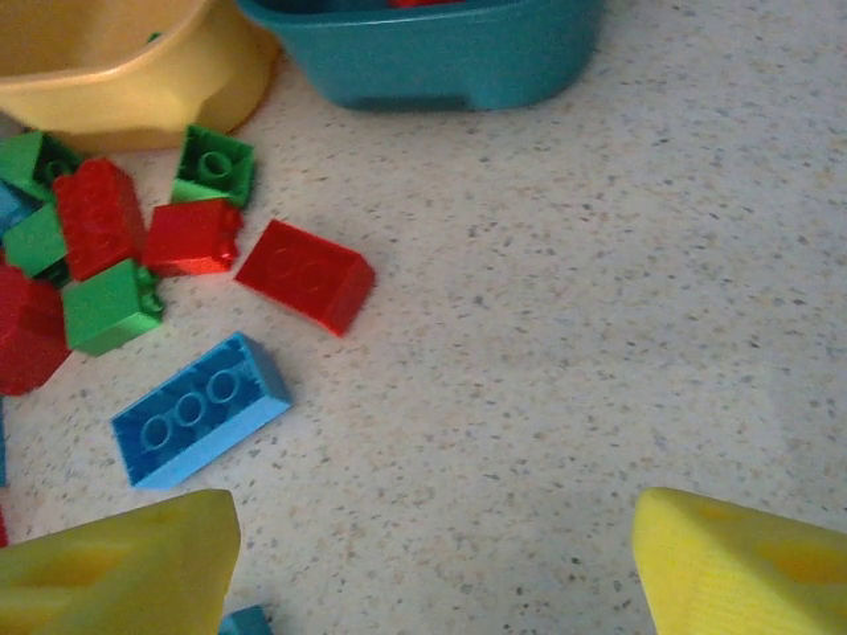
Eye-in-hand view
**Question:** What does the blue lego at [199, 408] measure across? Report lengths in mm. Reply in plain English.
**Answer:** I'd estimate 36 mm.

**Question:** What width must the gripper clear to close on the red lego at [306, 274]? Report lengths in mm. Reply in plain English.
**Answer:** About 32 mm across.

**Question:** How long is the red lego at [306, 274]? Report lengths in mm. Reply in plain English.
**Answer:** It comes to about 52 mm.

**Question:** Length of the blue lego at [199, 408] (longest side)? Report lengths in mm. Reply in plain English.
**Answer:** 67 mm end to end.

